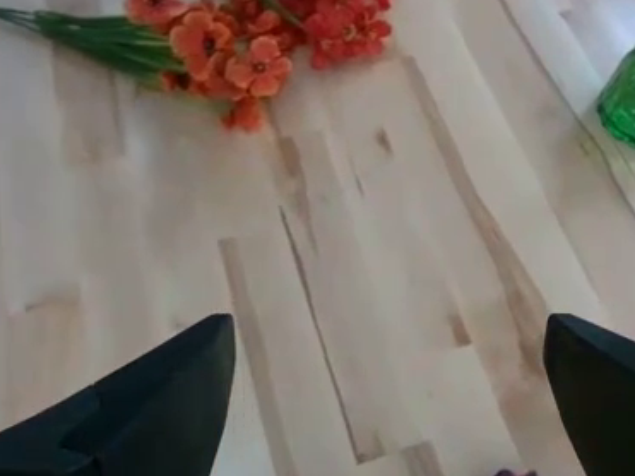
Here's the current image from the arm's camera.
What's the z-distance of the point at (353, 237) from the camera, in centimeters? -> 36.1 centimeters, roughly.
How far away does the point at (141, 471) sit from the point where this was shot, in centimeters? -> About 6.7 centimeters.
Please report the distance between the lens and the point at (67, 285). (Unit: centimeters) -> Estimated at 34.9 centimeters.
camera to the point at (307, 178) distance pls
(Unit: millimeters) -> 380 millimeters from the camera.
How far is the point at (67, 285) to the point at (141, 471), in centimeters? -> Looks like 31.2 centimeters.
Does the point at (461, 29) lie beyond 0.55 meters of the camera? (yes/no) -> No
